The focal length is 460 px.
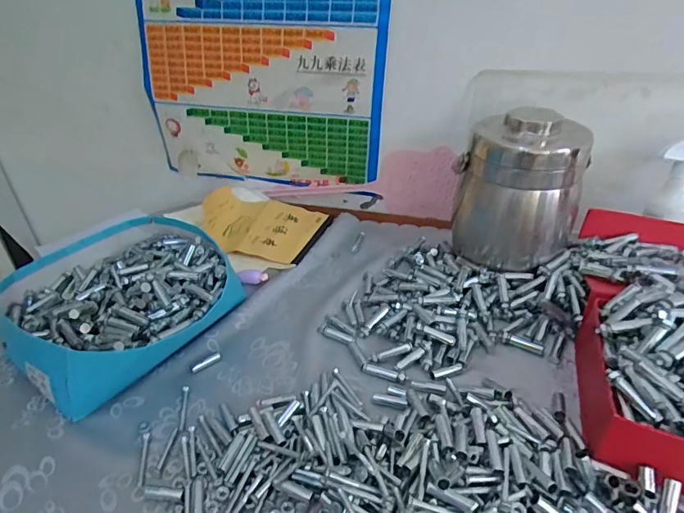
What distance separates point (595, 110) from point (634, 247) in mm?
218

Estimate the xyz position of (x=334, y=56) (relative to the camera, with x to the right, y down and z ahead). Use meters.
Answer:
(-0.014, -0.335, 0.766)

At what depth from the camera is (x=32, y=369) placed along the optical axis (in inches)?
19.64

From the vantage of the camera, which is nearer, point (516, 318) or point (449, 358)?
point (449, 358)

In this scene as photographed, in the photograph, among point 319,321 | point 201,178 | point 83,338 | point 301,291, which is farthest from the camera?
point 201,178

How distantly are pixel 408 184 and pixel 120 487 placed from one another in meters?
0.66

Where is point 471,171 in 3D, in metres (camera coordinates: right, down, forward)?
(0.179, -0.119, 0.661)

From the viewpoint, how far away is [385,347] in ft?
1.95

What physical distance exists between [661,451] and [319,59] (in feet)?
2.26

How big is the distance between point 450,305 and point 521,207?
166mm

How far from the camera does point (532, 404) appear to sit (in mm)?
529

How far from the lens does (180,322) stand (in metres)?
0.53

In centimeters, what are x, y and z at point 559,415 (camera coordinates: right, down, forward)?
(22.5, 16.7, 50.4)

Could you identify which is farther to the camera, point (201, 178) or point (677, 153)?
point (201, 178)

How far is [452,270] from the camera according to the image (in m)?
0.69

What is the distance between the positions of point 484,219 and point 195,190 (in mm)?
641

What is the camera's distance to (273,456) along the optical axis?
451 millimetres

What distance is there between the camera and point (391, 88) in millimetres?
791

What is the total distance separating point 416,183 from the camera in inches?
33.69

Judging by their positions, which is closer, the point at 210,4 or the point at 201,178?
the point at 210,4

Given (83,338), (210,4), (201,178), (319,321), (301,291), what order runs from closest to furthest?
(83,338) < (319,321) < (301,291) < (210,4) < (201,178)

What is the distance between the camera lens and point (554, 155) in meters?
0.61

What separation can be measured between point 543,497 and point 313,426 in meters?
0.22
